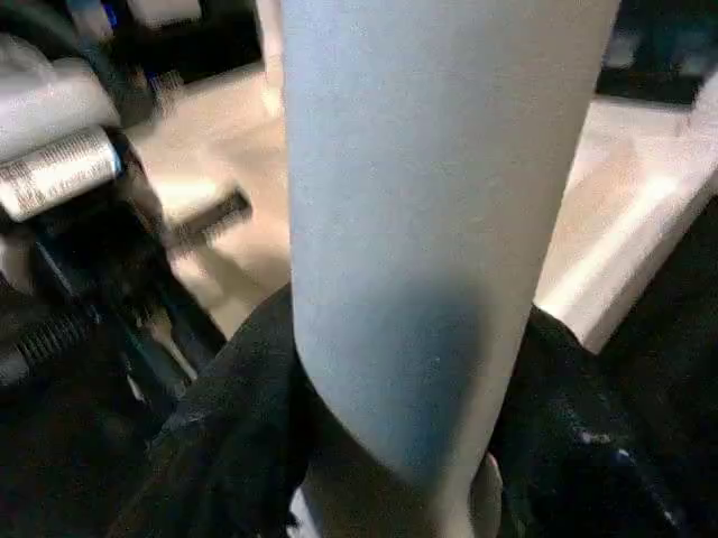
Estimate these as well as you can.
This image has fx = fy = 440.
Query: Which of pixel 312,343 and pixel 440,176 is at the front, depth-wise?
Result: That would be pixel 440,176.
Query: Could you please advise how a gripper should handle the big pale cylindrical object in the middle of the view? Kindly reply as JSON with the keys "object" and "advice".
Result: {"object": "big pale cylindrical object", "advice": "Hold it gently but securely from opposite sides, avoid squeezing too hard in case it dents, and move it slowly so it does not bump nearby items."}
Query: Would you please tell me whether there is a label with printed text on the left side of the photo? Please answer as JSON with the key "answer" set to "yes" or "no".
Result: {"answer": "yes"}
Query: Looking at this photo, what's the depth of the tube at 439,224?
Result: 5 cm from the camera.
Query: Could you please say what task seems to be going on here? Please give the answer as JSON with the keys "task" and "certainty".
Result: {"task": "A smooth, pale, rounded object seems to be held or positioned between dark gripper-like parts, perhaps to be picked up or moved; the exact goal is not clear.", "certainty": "low"}
